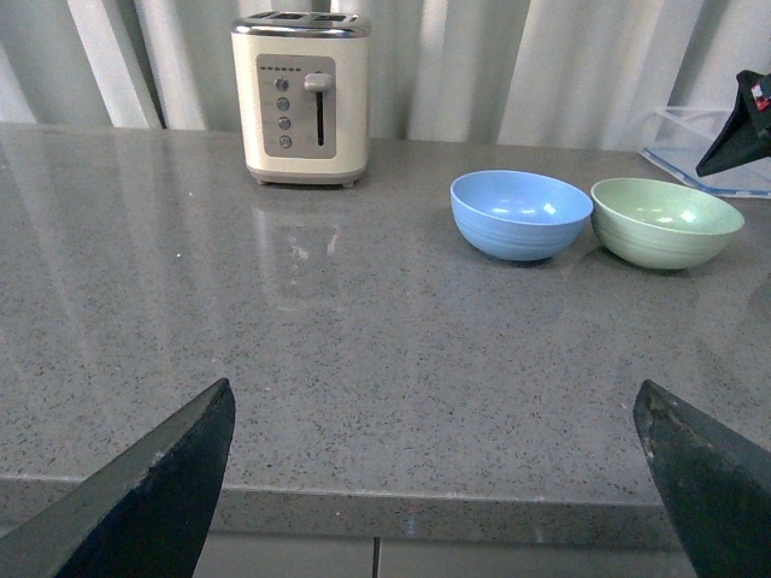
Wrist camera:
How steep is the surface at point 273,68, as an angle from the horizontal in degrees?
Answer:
about 88°
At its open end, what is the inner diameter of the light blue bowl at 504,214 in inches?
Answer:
about 5 inches
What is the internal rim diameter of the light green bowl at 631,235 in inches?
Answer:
about 5 inches
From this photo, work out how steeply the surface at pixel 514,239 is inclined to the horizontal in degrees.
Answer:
about 73°
